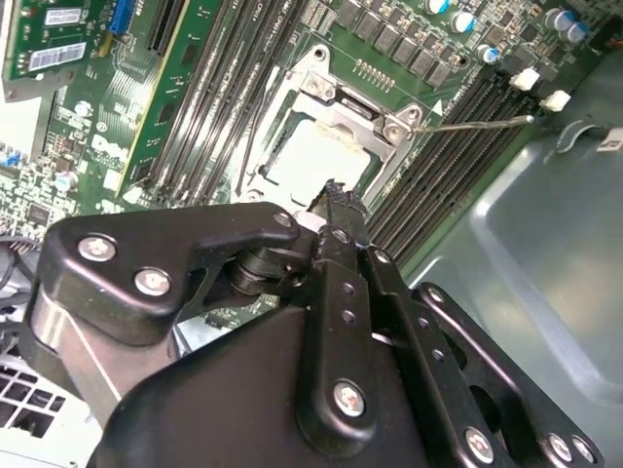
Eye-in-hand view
For this image, determine the depth of the spot at pixel (532, 276). Measure in inches. Format: JSON
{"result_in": 6.7}
Between the spot at pixel (393, 222) and the spot at pixel (255, 340), what's the distance? Measure in inches. Format: JSON
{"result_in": 6.7}
Would you say the spot at pixel (145, 273) sits under 7 inches away from the camera? Format: JSON
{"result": true}
How far is the spot at pixel (243, 364) from me, looking through this camera? Measure in inches. Format: JSON
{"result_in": 2.6}
In this picture, how far from the camera is the spot at pixel (255, 340)? Measure in inches. Format: JSON
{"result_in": 2.9}
distance camera the spot at pixel (91, 224)
Measure in inches. Format: JSON
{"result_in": 2.9}
In this picture, how far from the camera is the spot at pixel (393, 222)? Measure in inches. Format: JSON
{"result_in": 9.1}
How far does the camera sit from the spot at pixel (370, 63)? Measure in inches. Format: JSON
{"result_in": 7.3}
